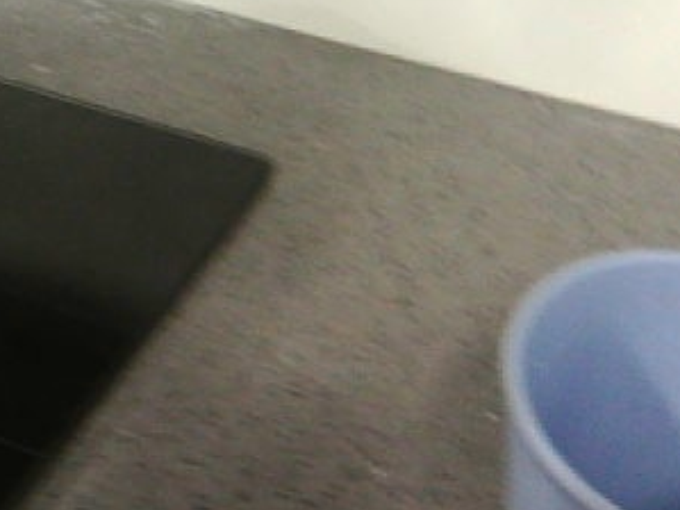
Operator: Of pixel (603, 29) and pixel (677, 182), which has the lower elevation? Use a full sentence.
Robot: Of pixel (603, 29) and pixel (677, 182), pixel (677, 182) is lower.
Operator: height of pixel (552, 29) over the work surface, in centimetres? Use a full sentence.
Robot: Relative to the work surface, the height of pixel (552, 29) is 2.7 centimetres.
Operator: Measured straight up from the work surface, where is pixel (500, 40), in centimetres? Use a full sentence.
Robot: Relative to the work surface, the height of pixel (500, 40) is 1.7 centimetres.
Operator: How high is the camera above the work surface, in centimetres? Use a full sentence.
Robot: The camera is 27.8 centimetres above the work surface.
